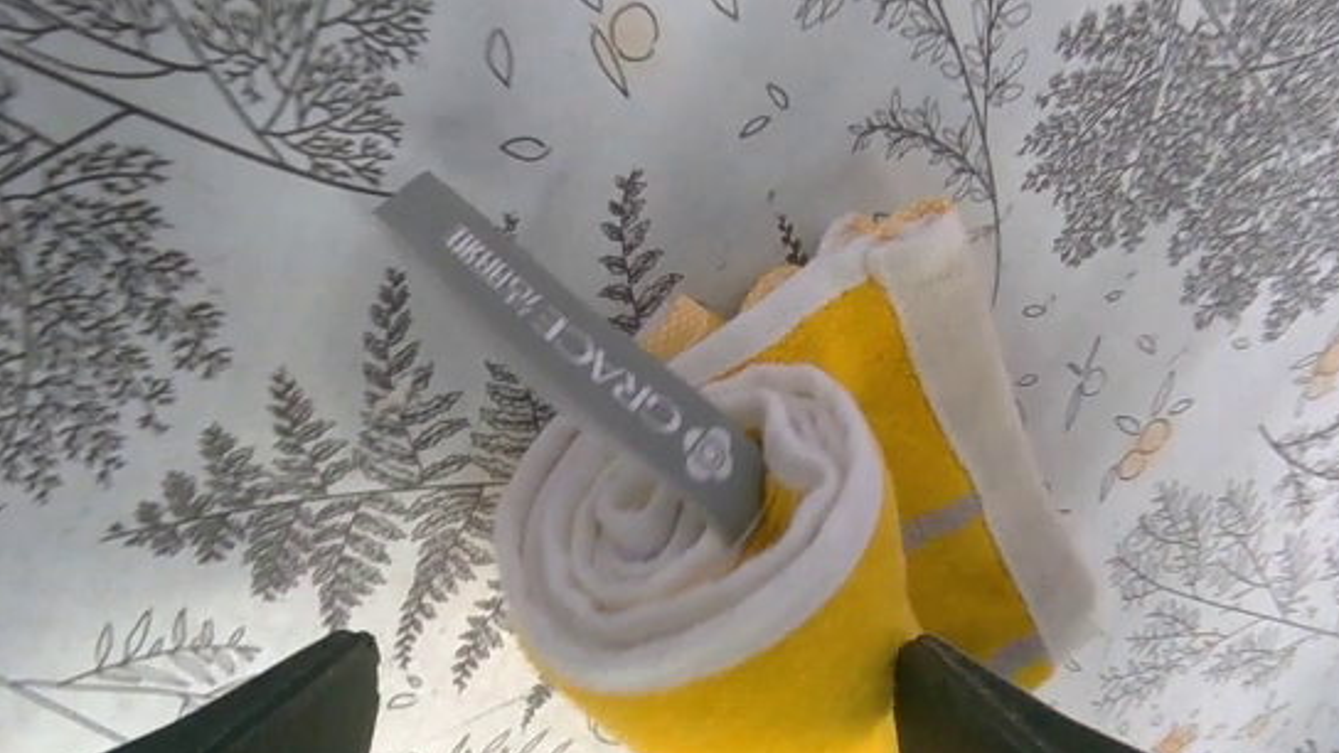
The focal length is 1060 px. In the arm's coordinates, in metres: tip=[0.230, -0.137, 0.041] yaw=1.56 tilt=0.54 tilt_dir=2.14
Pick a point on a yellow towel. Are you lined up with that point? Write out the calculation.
Yellow towel: pixel (715, 643)
Going straight down, the gripper lands at: (633, 659)
Offset right in the picture ≈ 0.004 m
Offset up in the picture ≈ 0.013 m
Picture right, in the arm's axes = (cos(yaw), sin(yaw)) = (cos(1.56), sin(1.56)) = (0.011, 1.000)
Picture up, in the arm's axes = (-sin(yaw), cos(yaw)) = (-1.000, 0.011)
Move = offset right × picture right + offset up × picture up = 0.004 × (0.011, 1.000) + 0.013 × (-1.000, 0.011) = (-0.013, 0.004) m
Goal = tip + move = (0.230, -0.137) + (-0.013, 0.004) = (0.217, -0.133) m
Distance to move = √((-0.013)² + 0.004²) = 0.014 m
Lined up (within 0.02 m)? 0.014 < 0.02, so yes
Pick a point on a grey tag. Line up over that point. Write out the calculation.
Grey tag: pixel (591, 372)
Going straight down, the gripper lands at: (633, 659)
Offset right in the picture ≈ 0.000 m
Offset up in the picture ≈ 0.040 m
Picture right, in the arm's axes = (cos(yaw), sin(yaw)) = (cos(1.56), sin(1.56)) = (0.011, 1.000)
Picture up, in the arm's axes = (-sin(yaw), cos(yaw)) = (-1.000, 0.011)
Move = offset right × picture right + offset up × picture up = 0.000 × (0.011, 1.000) + 0.040 × (-1.000, 0.011) = (-0.040, 0.000) m
Goal = tip + move = (0.230, -0.137) + (-0.040, 0.000) = (0.190, -0.137) m
Distance to move = √((-0.040)² + 0.000²) = 0.040 m
Already lined up (within 0.02 m)? 0.040 ≥ 0.02, so no
